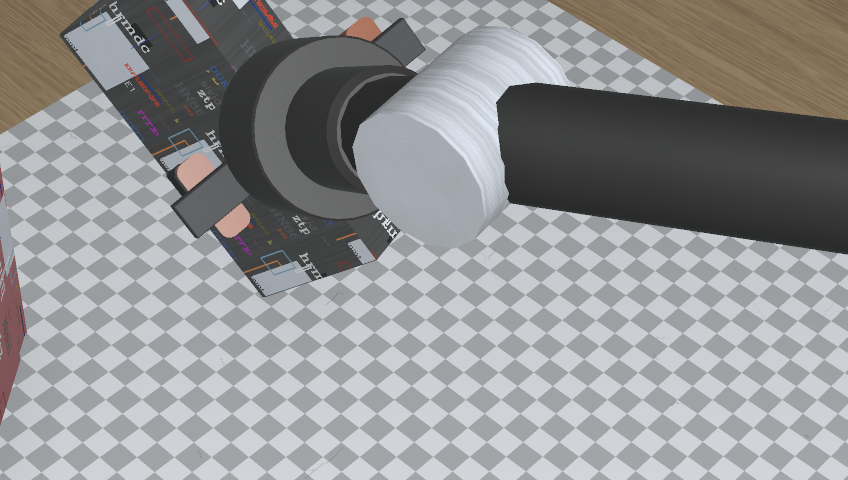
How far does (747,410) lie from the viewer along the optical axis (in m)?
0.89

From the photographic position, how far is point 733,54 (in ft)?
8.20

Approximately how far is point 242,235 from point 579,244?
0.19m

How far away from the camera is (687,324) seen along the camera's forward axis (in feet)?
3.06

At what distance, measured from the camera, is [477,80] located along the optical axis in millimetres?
597

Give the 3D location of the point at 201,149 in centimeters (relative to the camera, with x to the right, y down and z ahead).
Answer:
(-10.4, -4.2, 85.6)

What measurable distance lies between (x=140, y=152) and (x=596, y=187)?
47.2cm

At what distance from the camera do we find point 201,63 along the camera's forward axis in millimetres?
819

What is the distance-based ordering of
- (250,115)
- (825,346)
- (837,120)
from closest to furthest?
1. (837,120)
2. (250,115)
3. (825,346)

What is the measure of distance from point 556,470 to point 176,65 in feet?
0.85

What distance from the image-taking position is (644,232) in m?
0.98

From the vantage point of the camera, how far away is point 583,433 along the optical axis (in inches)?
34.58

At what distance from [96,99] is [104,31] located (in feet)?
0.64

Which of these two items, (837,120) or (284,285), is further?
(284,285)

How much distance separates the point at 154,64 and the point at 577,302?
25.3 centimetres

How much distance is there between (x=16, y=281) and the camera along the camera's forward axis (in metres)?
0.87

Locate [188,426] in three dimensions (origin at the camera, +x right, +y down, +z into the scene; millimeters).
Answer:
(-112, 89, 870)

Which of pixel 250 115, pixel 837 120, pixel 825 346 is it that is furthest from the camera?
pixel 825 346

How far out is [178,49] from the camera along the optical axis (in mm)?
821

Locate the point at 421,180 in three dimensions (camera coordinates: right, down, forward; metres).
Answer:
(-0.001, -0.019, 0.598)

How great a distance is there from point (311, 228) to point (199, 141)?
0.07 meters

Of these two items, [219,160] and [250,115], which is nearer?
[250,115]
